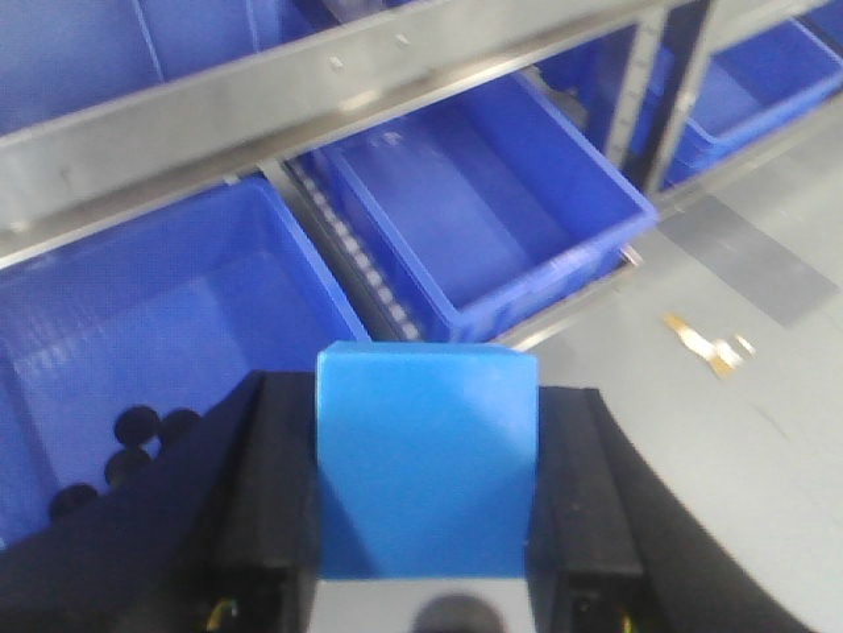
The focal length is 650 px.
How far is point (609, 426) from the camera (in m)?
0.110
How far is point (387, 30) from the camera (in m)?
0.541
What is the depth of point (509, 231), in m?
1.037
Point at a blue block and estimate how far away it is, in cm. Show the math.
Pixel: (426, 434)
Edges: (427, 344), (427, 576)
Size in pixels = 576 - 344 = 232 px
True size ≈ 4.1 cm
Depth = focal length × true size / size in pixels = 650 × 4.1 / 232 = 11.5 cm
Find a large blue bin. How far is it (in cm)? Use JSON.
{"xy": [156, 310], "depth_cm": 95.4}
